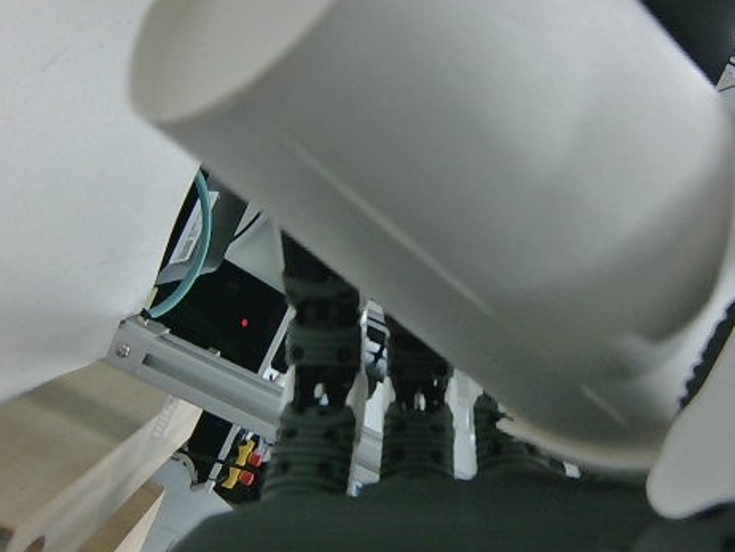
### Looking at this photo, what's the depth of the white cup seen at [456, 155]?
9.4 cm

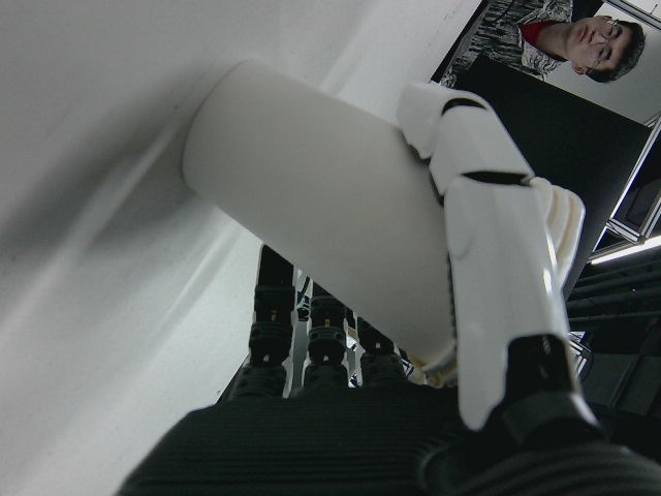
### Looking at this photo, what's the depth of the white cup seen at [321, 226]?
12.8 cm

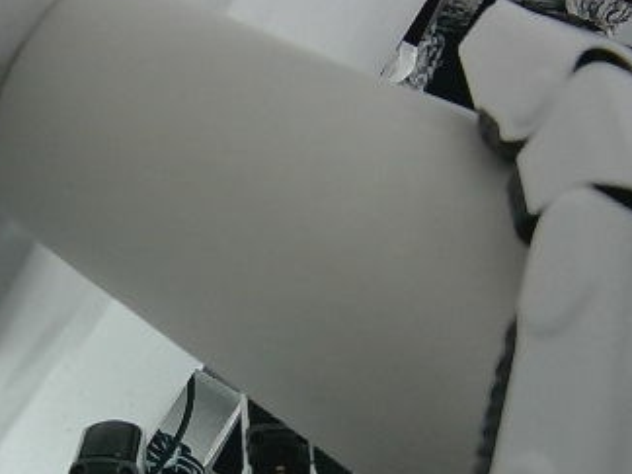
### Looking at this photo, what's the depth of the spot at [69, 26]?
15.4 cm

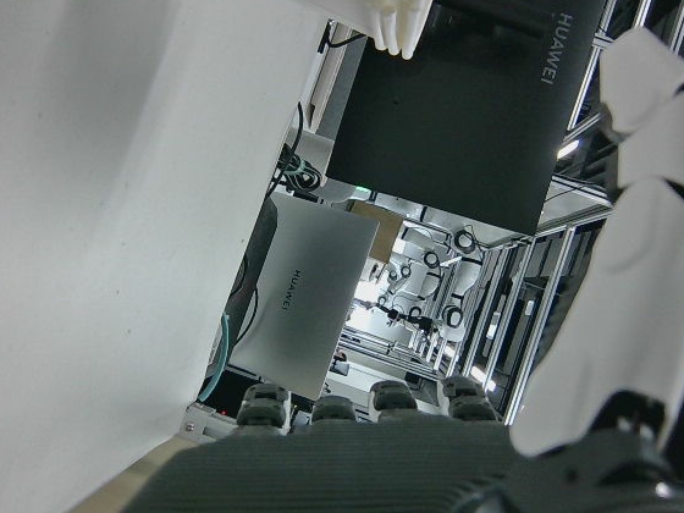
### Looking at this photo, what's the depth of the dark palm seen at [418, 486]?
8.3 cm

